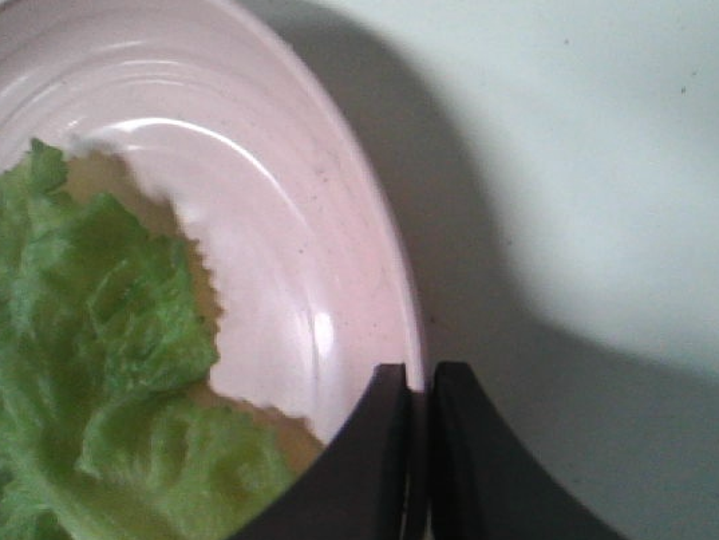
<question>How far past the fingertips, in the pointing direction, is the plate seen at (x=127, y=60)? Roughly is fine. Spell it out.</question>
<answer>Eight centimetres.</answer>
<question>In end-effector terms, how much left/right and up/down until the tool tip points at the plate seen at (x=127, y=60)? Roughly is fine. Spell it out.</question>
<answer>Left by seven centimetres; up by five centimetres.</answer>
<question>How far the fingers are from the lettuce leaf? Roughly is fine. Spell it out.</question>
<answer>Eight centimetres.</answer>
